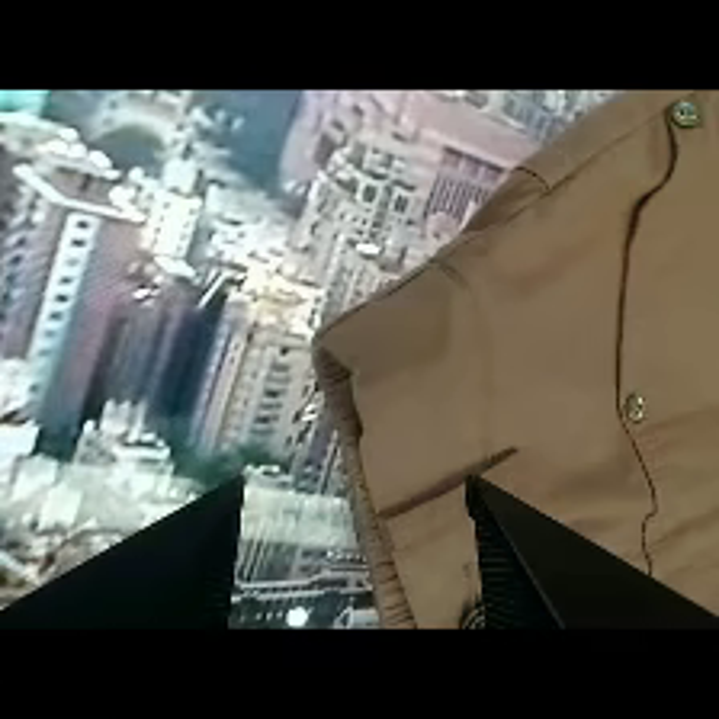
the surface at column 113, row 213 range from camera - 0.188 m
the surface at column 52, row 261 range from camera - 0.185 m
the surface at column 688, row 377 range from camera - 0.279 m
the surface at column 332, row 165 range from camera - 0.208 m
the surface at column 85, row 406 range from camera - 0.196 m
